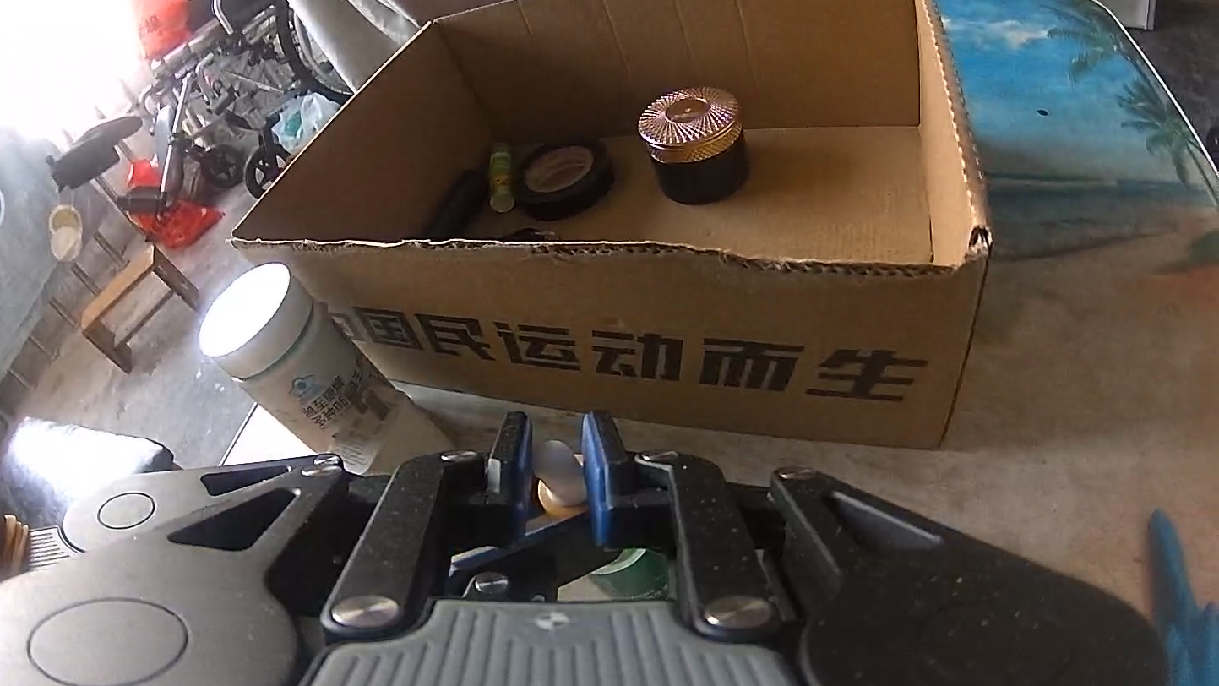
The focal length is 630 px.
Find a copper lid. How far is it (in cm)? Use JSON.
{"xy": [695, 122], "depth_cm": 33.6}
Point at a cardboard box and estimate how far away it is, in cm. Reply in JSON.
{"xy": [813, 302], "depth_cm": 16.9}
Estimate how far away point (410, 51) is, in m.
0.400
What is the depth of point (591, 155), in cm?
40.7
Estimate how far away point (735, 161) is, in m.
0.344
